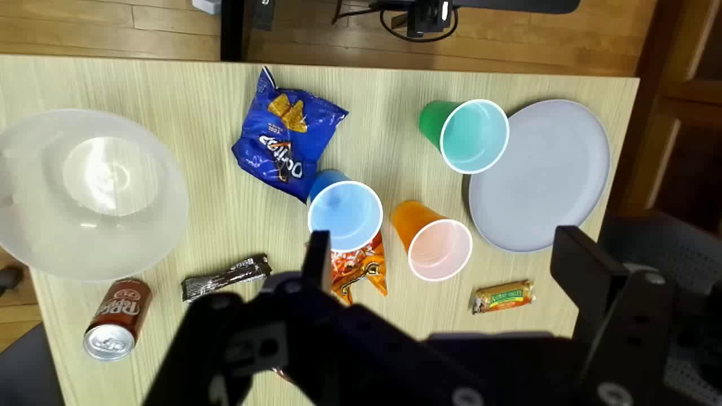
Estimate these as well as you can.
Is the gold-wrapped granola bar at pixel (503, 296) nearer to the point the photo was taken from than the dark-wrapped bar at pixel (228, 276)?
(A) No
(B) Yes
(A) No
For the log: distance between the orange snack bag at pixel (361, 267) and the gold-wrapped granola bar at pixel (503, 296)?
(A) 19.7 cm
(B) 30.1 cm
(B) 30.1 cm
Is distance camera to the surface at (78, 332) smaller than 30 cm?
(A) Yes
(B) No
(B) No
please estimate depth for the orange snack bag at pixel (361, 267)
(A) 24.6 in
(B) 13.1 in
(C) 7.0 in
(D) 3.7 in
(A) 24.6 in
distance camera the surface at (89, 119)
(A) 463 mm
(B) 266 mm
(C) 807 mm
(A) 463 mm
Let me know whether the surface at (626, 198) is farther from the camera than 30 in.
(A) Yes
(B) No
(A) Yes
